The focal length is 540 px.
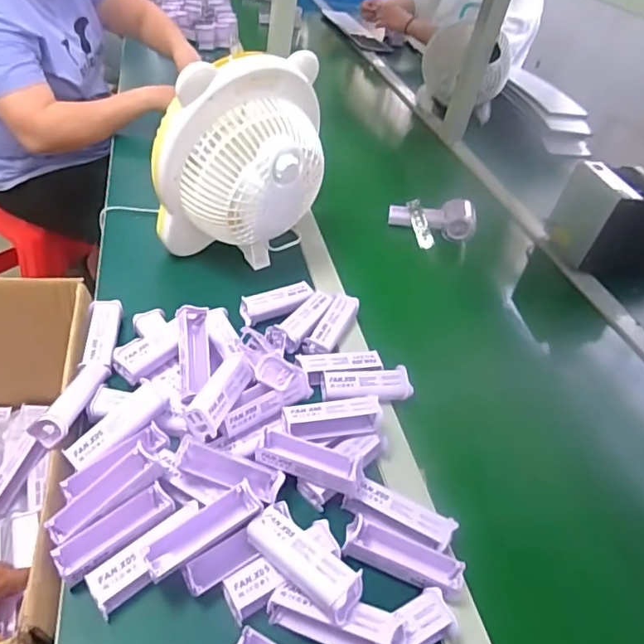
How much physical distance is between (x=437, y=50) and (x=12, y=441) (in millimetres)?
1302

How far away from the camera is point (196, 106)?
0.618 m

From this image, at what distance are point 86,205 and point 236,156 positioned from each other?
0.686 metres

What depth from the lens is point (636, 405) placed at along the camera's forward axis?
116.9 centimetres

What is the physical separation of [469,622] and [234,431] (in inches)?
10.33

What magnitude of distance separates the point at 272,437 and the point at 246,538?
0.311 feet

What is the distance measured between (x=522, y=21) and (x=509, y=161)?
670mm

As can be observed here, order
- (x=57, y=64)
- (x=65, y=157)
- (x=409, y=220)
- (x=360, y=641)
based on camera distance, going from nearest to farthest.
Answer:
(x=360, y=641), (x=409, y=220), (x=57, y=64), (x=65, y=157)

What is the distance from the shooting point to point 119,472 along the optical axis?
1.577 feet

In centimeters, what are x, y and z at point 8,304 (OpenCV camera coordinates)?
(-40.8, -2.3, 68.4)

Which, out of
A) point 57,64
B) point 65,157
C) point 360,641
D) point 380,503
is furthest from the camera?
point 65,157

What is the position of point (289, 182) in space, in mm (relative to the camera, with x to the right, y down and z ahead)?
(-42, -178, 675)

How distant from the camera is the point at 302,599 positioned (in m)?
0.443

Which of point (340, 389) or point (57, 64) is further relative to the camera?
point (57, 64)

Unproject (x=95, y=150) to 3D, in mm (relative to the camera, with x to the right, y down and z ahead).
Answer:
(-505, -383, 1155)

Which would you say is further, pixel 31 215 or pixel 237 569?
pixel 31 215

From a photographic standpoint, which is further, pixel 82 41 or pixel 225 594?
pixel 82 41

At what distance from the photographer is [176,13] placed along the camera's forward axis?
62.04 inches

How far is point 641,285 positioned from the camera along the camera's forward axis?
0.934 meters

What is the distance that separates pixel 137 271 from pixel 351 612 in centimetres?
56.9

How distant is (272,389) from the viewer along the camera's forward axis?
0.550 metres

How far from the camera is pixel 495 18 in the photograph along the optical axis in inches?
43.70

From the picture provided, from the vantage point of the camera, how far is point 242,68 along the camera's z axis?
24.38 inches
